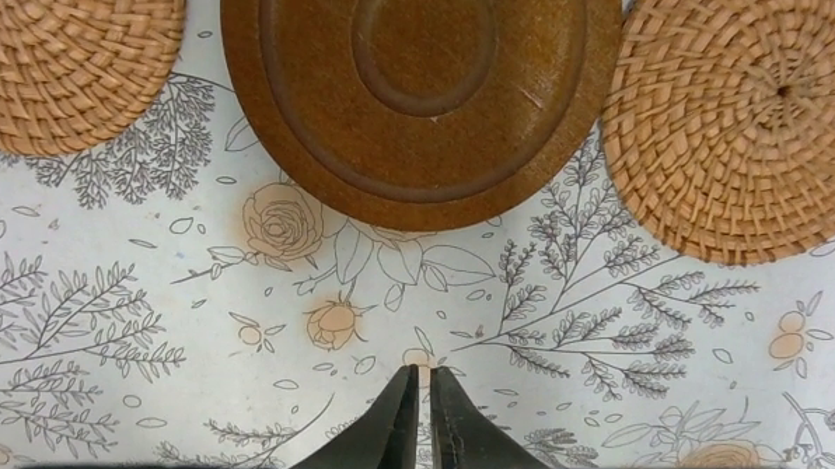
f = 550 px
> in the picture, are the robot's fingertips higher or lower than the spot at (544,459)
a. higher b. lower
a
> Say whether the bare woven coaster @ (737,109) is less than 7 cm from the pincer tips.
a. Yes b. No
b
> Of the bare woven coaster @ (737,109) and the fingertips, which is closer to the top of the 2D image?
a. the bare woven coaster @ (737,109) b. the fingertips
a
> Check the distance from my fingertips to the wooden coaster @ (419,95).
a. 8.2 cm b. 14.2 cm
a
